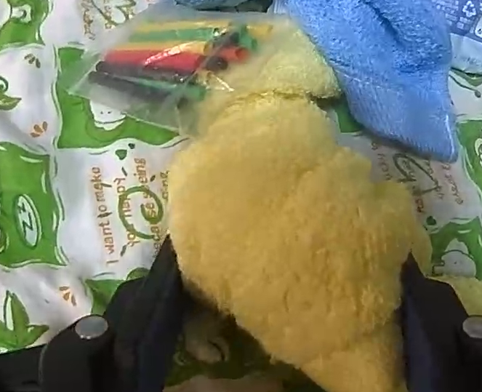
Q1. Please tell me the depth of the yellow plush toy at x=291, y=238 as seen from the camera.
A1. Maybe 9.5 cm.

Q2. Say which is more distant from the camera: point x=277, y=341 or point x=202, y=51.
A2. Looks like point x=202, y=51.

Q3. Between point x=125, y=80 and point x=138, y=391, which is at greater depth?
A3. Point x=125, y=80 is more distant.

